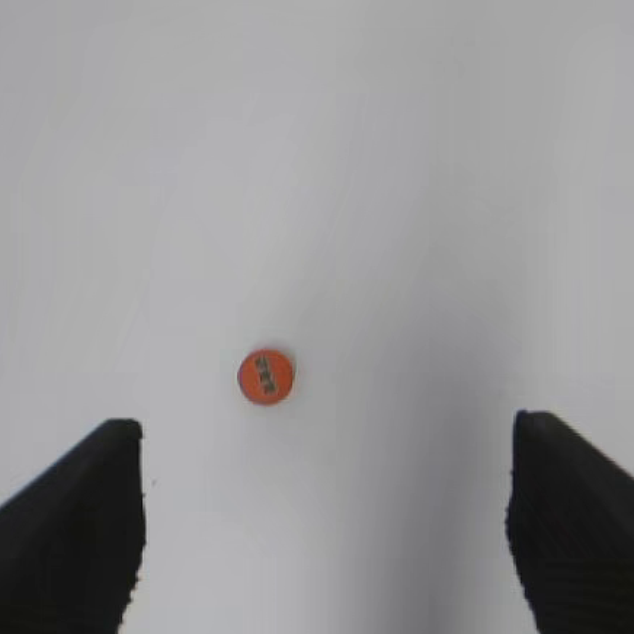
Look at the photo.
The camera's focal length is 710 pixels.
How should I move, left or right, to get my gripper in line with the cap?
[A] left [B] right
[A] left
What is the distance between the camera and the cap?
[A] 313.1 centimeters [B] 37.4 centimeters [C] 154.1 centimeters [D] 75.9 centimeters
[B] 37.4 centimeters
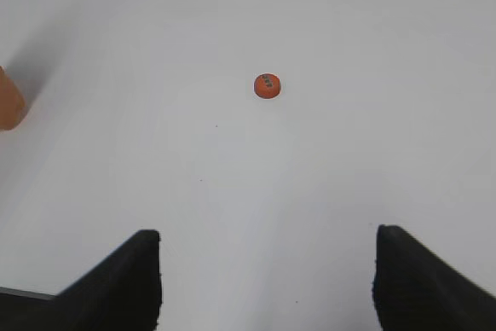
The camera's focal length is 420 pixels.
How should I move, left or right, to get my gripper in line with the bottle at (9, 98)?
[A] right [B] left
[B] left
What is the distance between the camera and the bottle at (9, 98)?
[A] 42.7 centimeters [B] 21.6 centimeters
[A] 42.7 centimeters
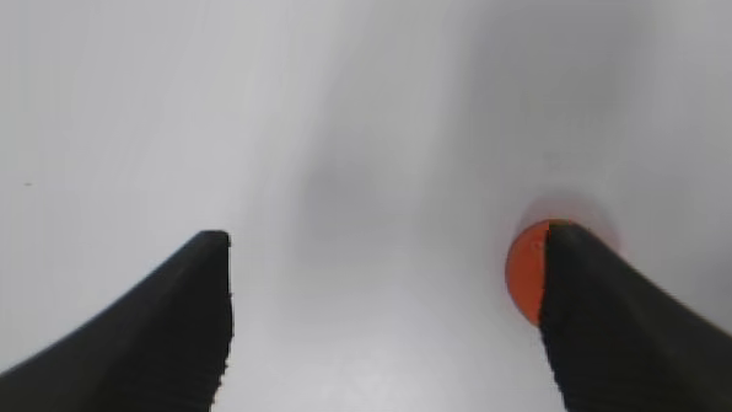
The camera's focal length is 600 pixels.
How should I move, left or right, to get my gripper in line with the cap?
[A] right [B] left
[A] right
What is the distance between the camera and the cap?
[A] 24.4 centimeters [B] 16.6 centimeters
[B] 16.6 centimeters
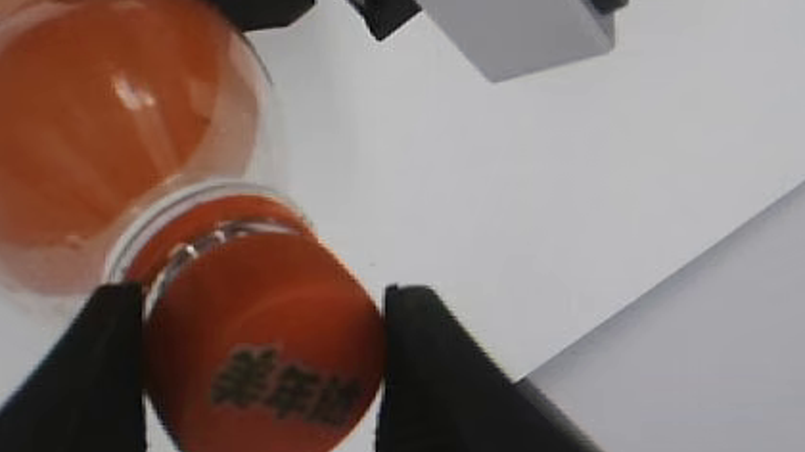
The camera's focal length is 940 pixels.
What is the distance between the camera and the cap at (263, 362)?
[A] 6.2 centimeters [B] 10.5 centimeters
[B] 10.5 centimeters
